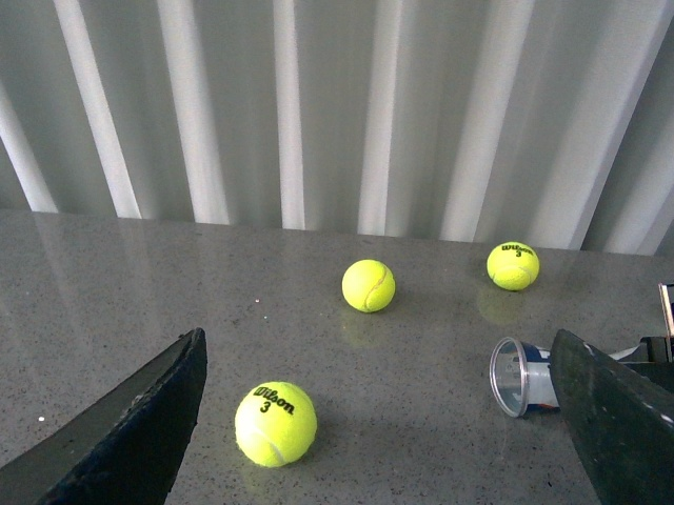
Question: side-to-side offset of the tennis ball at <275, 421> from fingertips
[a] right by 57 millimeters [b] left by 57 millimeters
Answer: b

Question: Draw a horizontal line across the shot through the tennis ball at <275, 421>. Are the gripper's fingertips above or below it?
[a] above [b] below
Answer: a

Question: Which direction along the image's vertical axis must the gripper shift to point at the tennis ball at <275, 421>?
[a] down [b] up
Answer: a

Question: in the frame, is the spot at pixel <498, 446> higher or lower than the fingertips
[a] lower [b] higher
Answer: a

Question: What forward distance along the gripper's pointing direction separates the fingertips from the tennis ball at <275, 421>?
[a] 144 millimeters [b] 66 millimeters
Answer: a

